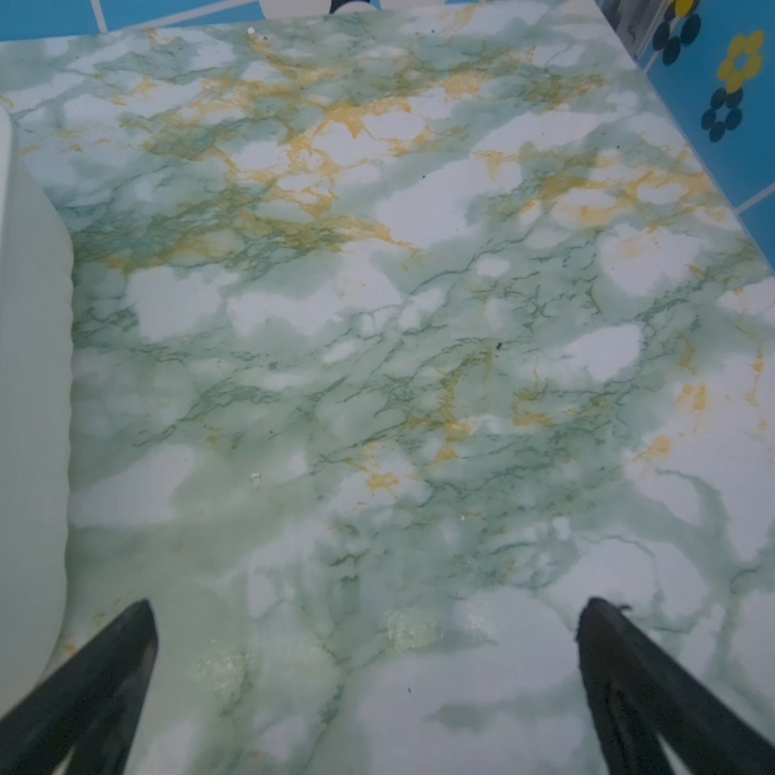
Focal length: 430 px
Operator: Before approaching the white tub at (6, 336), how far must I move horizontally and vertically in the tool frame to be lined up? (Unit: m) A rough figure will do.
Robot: Left 0.11 m, up 0.04 m
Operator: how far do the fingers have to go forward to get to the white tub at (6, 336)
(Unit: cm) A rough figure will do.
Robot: ~7 cm
